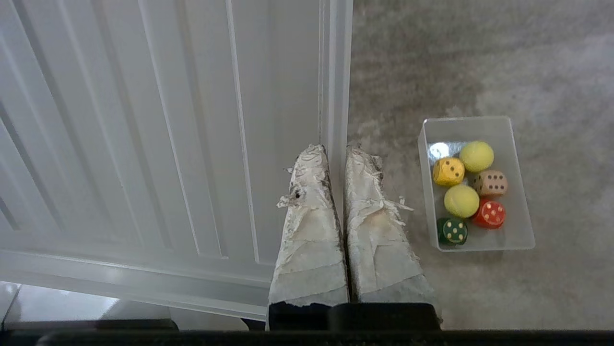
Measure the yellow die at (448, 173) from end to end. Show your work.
True size ≈ 6.1 cm
Endpoints: (448, 157), (448, 187)
Size in pixels = 187 - 157 = 30 px
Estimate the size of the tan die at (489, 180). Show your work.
True size ≈ 5.3 cm
Endpoints: (489, 170), (490, 196)
Size in pixels = sqrt((490 - 489)^2 + (196 - 170)^2) = 26 px
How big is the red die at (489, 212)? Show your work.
True size ≈ 5.6 cm
Endpoints: (485, 227), (494, 200)
Size in pixels = sqrt((494 - 485)^2 + (227 - 200)^2) = 28 px
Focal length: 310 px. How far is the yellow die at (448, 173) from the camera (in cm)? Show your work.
Distance from the camera = focal length * true size / size in pixels = 310 * 6.1 / 30 = 63.0 cm
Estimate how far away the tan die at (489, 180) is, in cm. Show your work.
Distance from the camera = focal length * true size / size in pixels = 310 * 5.3 / 26 = 63.2 cm
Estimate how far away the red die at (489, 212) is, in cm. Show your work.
Distance from the camera = focal length * true size / size in pixels = 310 * 5.6 / 28 = 62.0 cm
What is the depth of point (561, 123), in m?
0.700
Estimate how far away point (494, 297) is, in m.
0.618
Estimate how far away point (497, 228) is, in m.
0.618
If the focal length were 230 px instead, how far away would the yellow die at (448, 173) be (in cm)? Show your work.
Distance from the camera = focal length * true size / size in pixels = 230 * 6.1 / 30 = 46.8 cm
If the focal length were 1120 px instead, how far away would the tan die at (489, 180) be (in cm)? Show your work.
Distance from the camera = focal length * true size / size in pixels = 1120 * 5.3 / 26 = 228.3 cm
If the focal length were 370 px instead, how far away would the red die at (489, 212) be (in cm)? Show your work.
Distance from the camera = focal length * true size / size in pixels = 370 * 5.6 / 28 = 74.0 cm
